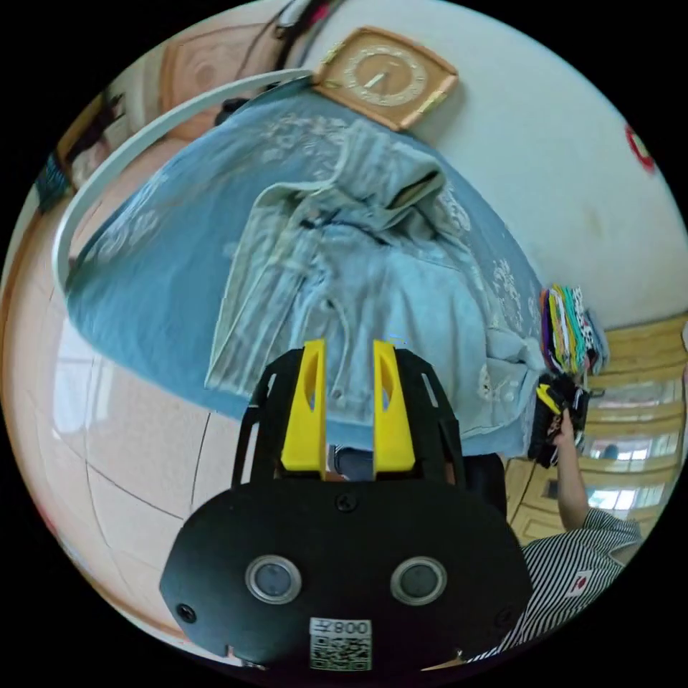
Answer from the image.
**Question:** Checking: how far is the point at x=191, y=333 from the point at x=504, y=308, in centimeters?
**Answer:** approximately 94.2 centimeters

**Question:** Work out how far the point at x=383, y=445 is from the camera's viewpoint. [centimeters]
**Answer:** approximately 6.8 centimeters

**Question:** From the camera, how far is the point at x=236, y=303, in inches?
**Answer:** approximately 10.1 inches

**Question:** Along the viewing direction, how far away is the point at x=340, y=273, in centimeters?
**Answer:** approximately 33.0 centimeters

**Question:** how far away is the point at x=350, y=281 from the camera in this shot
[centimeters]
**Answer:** approximately 33.7 centimeters

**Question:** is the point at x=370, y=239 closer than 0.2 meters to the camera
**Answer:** nope

